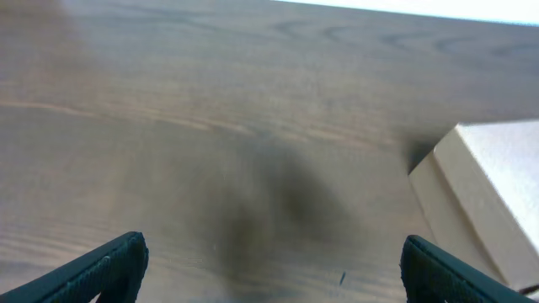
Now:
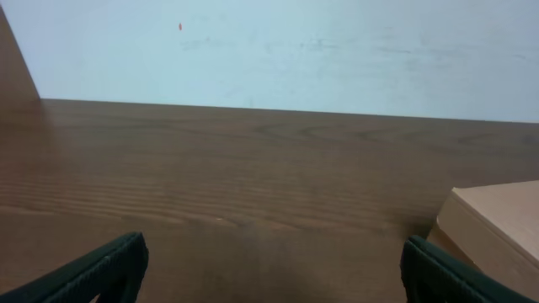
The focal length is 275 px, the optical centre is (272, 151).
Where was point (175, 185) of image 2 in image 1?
[198, 91]
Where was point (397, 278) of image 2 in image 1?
[388, 188]
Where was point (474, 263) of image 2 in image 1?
[454, 188]
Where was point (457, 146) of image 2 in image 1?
[489, 58]
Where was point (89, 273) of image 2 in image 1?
on the gripper
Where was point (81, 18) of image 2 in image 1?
out of view
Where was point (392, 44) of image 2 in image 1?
out of view
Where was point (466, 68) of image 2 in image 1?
out of view
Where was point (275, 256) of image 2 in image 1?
[288, 164]
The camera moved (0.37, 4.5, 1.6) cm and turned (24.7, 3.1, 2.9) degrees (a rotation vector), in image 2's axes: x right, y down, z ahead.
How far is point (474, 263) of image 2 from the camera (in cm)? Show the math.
In image 1: (454, 188)
Lens distortion: small
Corrected for the turn = (454, 188) rotated by (-24.7, -3.1, -2.9) degrees = (465, 310)
Shift in y = 310 - 263 = 47 px
Pixels from centre = 310 - 151 = 159 px
Depth = (focal length · move down - pixels from centre · move ahead) / shift = (275 · 4.5 - 159 · 1.6) / 47 = (1237.5 - 254.4) / 47 = 983.1 / 47 = 20.9 cm
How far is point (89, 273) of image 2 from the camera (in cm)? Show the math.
In image 1: it moves with the camera, so can't triangulate
Depth ≈ 6.8 cm
